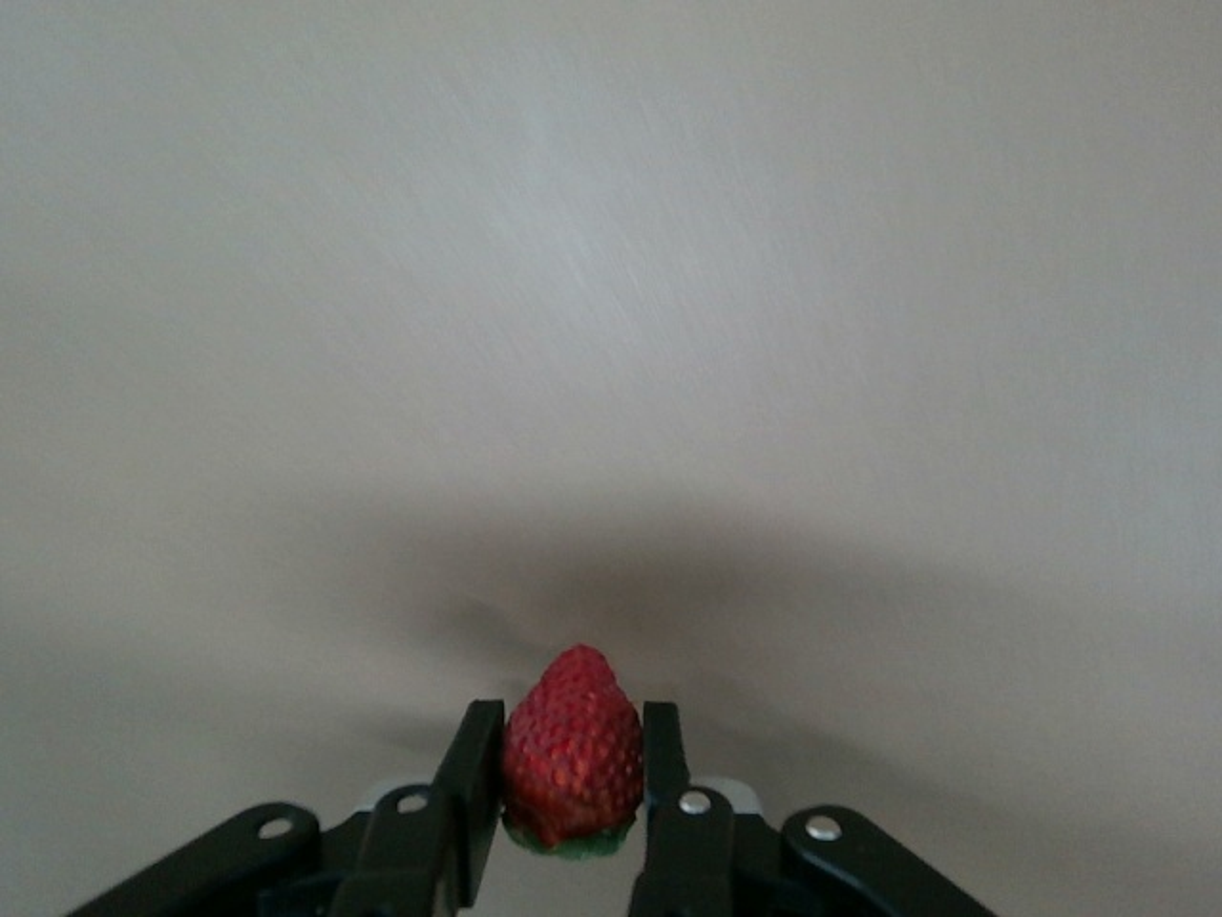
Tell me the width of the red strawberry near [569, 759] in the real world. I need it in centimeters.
Maybe 3 centimeters.

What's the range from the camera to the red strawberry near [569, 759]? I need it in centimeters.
Roughly 14 centimeters from the viewpoint.

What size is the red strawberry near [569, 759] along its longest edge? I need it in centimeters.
Looks like 4 centimeters.

